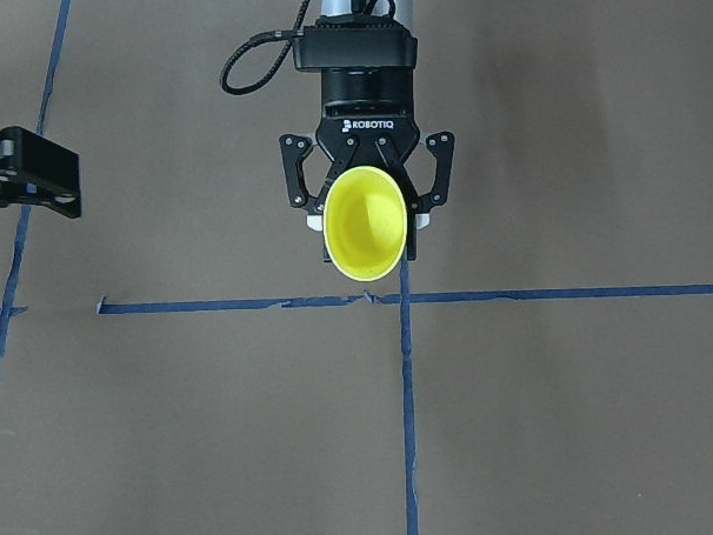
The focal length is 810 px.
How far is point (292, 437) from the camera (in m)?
0.775
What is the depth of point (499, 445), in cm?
78.2
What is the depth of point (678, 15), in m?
1.000
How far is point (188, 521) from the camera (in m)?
0.743
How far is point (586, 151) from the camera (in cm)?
91.6
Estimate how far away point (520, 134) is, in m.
0.919
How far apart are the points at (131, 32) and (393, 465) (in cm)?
58.4
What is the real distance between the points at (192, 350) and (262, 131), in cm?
25.3
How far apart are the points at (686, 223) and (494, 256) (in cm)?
21.4
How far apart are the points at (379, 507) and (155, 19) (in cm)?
61.2
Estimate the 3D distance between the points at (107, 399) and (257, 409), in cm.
14.4
